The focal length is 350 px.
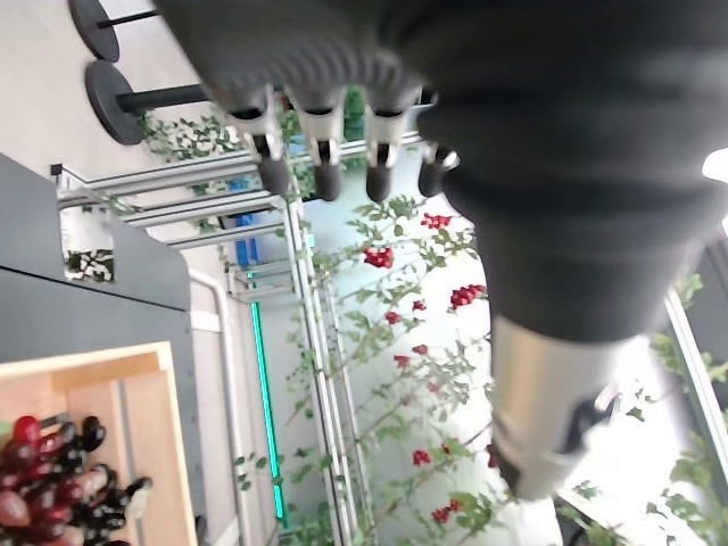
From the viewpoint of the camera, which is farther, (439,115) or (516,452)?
(516,452)

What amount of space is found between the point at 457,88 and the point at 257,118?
0.293 feet

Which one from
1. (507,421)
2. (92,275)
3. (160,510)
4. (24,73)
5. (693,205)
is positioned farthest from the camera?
(24,73)

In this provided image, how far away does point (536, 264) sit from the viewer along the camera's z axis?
7.0cm

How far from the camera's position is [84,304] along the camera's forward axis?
19.50 inches

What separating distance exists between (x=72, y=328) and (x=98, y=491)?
22.4cm

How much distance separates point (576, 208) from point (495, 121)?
0.02 meters

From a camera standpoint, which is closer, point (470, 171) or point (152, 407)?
point (470, 171)

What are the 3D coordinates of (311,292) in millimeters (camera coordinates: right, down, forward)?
(-180, -4, 1048)

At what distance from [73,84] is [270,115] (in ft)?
5.12

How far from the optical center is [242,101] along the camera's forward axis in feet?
0.36

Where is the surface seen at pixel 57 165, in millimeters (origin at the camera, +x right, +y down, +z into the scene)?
(-883, -363, 995)

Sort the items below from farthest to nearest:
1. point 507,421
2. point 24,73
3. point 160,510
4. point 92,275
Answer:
1. point 24,73
2. point 92,275
3. point 160,510
4. point 507,421

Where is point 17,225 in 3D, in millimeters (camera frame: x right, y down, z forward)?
(-427, -83, 426)

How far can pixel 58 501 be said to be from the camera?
0.907 feet

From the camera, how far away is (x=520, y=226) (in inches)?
2.63

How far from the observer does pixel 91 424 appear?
36.5 cm

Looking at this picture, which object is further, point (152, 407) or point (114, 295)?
point (114, 295)

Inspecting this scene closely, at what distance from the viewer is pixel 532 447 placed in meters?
0.10

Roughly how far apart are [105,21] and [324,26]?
196.3 cm

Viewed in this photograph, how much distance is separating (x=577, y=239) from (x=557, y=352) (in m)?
0.03

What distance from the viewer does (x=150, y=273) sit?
67.4cm

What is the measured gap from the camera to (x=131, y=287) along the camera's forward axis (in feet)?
1.99
